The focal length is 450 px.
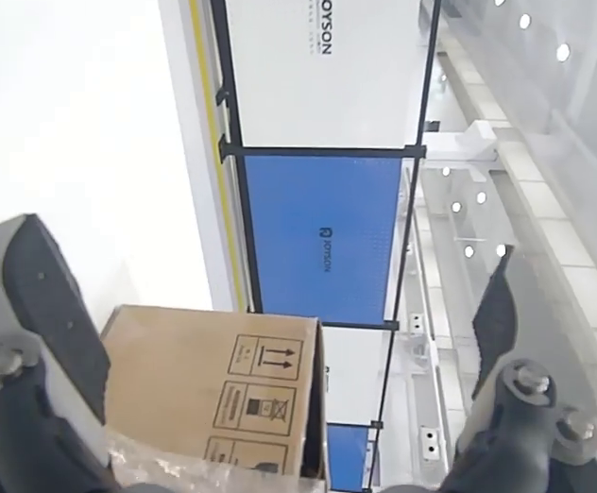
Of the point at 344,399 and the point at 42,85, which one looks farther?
the point at 344,399

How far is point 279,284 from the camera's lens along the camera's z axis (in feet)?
10.943

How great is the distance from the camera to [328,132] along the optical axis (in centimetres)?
254.4

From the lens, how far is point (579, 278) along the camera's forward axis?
312.32 inches

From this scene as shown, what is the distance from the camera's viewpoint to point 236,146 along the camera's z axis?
265.5cm

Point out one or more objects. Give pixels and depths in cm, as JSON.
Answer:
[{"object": "box", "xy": [209, 381], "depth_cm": 30.3}]

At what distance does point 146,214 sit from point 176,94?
1.733 meters

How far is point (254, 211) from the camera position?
9.628 ft

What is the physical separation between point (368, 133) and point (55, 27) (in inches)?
93.51

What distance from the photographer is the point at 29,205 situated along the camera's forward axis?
0.254 m

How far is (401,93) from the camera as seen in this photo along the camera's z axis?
2362 millimetres

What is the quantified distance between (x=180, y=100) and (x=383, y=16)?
104.4cm

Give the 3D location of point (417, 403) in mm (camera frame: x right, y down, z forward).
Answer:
(1892, 2502, 7329)

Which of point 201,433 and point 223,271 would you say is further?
point 223,271

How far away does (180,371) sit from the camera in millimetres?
310

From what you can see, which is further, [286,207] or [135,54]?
[286,207]

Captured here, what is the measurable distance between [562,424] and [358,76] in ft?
7.996

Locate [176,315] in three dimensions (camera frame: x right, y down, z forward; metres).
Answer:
(-0.094, 0.054, 0.347)
